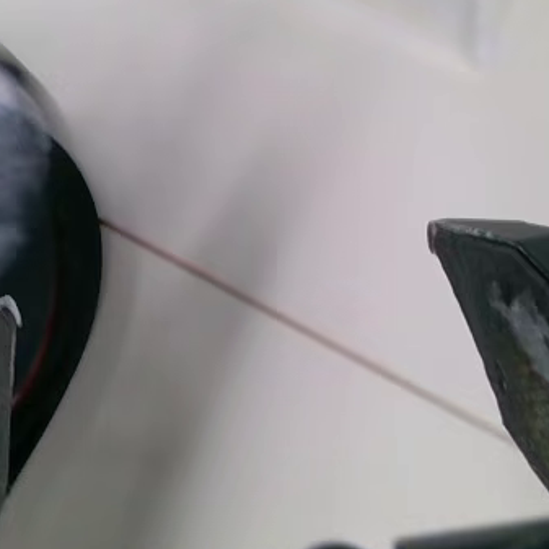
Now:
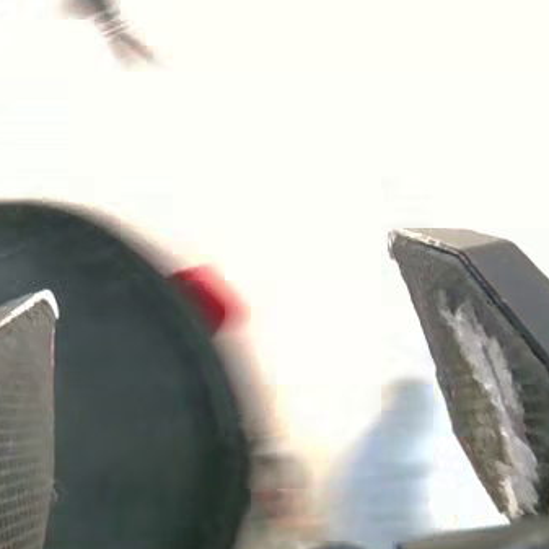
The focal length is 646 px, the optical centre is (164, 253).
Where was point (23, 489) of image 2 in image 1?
on the gripper
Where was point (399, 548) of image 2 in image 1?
on the gripper
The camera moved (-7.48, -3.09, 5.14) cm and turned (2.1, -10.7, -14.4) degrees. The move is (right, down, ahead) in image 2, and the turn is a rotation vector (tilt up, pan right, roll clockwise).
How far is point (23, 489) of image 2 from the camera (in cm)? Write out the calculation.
In image 1: it moves with the camera, so can't triangulate
Depth by eye ≈ 8.0 cm
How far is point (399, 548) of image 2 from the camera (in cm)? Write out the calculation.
In image 1: it moves with the camera, so can't triangulate
Depth by eye ≈ 5.1 cm
